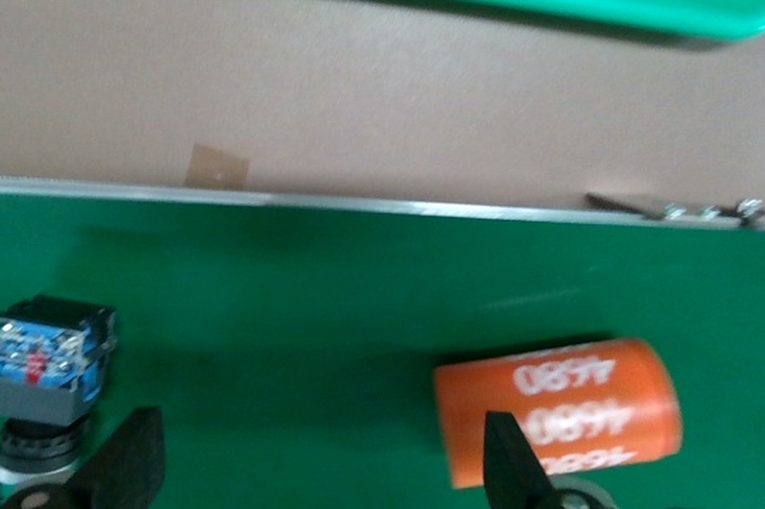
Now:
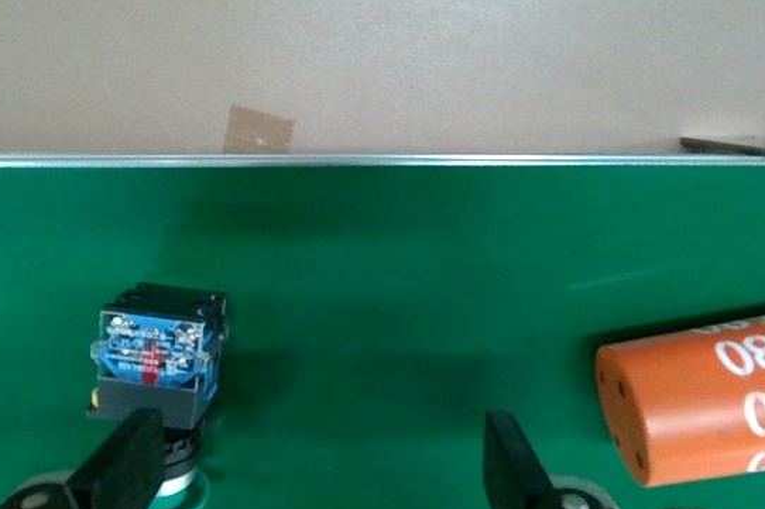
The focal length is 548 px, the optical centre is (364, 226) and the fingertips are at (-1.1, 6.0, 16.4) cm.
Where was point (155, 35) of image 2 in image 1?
[130, 78]
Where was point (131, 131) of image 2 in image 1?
[102, 160]
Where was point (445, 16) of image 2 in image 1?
[386, 78]
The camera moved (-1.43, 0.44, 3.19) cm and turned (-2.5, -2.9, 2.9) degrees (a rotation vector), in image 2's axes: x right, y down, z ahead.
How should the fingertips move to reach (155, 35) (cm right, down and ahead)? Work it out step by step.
Same point in image 1: (130, 78)
Lens distortion: small
Corrected for the turn = (130, 78) rotated by (2.5, 2.9, -2.9) degrees = (152, 67)
Parallax in y = 67 − 35 = 32 px
Pixels from centre = 67 − 226 = -159 px
Depth = (focal length × move down − pixels from centre × move ahead) ÷ parallax = (548 × 0.44 − (-159) × 3.19) ÷ 32 = (241.12 − (-507.21)) ÷ 32 = 748.33 ÷ 32 = 23.4 cm
Right of the camera = (x − centre x) × depth ÷ focal length = (155 − 364) × 23.4 ÷ 548 = -8.9 cm
Down from the camera = (y − centre y) × depth ÷ focal length = (35 − 226) × 23.4 ÷ 548 = -8.2 cm
Offset = (right, down, depth) − fingertips = (-8.9, -8.2, 23.4) − (-1.1, 6.0, 16.4) = (-7.8, -14.2, 7.0) cm
Between the fingers? no
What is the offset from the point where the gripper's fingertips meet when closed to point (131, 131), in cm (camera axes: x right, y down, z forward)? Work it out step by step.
Same point in image 1: (102, 160)
Lens distortion: small
Corrected for the turn = (102, 160) rotated by (2.5, 2.9, -2.9) degrees = (130, 150)
Parallax in y = 150 − 131 = 19 px
Pixels from centre = 150 − 226 = -76 px
Depth = (focal length × move down − pixels from centre × move ahead) ÷ parallax = (548 × 0.44 − (-76) × 3.19) ÷ 19 = (241.12 − (-242.44)) ÷ 19 = 483.56 ÷ 19 = 25.5 cm
Right of the camera = (x − centre x) × depth ÷ focal length = (131 − 364) × 25.5 ÷ 548 = -10.8 cm
Down from the camera = (y − centre y) × depth ÷ focal length = (131 − 226) × 25.5 ÷ 548 = -4.4 cm
Offset = (right, down, depth) − fingertips = (-10.8, -4.4, 25.5) − (-1.1, 6.0, 16.4) = (-9.7, -10.4, 9.1) cm
Between the fingers? no
